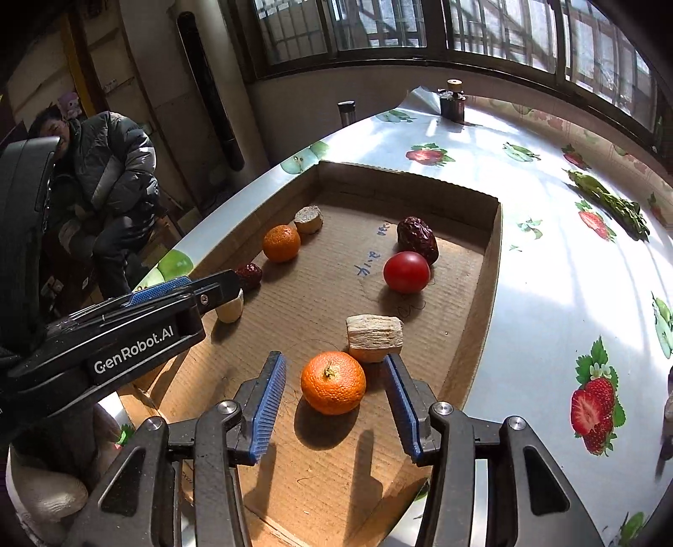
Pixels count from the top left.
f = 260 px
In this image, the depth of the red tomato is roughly 0.17 m.
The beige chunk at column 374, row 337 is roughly 0.03 m across.
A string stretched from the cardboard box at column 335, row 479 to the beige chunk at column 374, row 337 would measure 0.09 m.
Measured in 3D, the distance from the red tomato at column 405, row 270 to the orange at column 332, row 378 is 0.09 m.
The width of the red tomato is 0.03 m.
